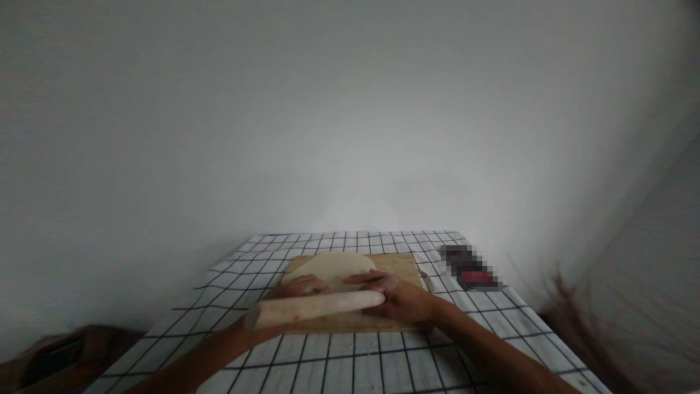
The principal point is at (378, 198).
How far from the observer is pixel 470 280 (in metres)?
0.394

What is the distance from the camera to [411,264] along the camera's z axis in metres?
0.423

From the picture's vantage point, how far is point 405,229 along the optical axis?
0.612 meters

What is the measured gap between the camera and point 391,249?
0.500 m

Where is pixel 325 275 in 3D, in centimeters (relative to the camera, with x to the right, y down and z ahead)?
(-11.7, 22.4, 38.1)

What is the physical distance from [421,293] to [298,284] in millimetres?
200

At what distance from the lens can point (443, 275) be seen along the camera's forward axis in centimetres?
40.5

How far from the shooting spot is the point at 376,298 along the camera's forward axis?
25.9cm

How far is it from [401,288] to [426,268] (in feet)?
0.578

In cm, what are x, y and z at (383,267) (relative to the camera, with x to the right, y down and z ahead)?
(1.0, 21.6, 40.7)

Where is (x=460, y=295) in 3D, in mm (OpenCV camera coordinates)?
(165, 261, 351)

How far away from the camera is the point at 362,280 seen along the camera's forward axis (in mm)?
314

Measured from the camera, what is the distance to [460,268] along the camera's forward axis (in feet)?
1.425

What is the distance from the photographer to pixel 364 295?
249mm

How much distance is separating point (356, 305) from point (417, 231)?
1.342ft
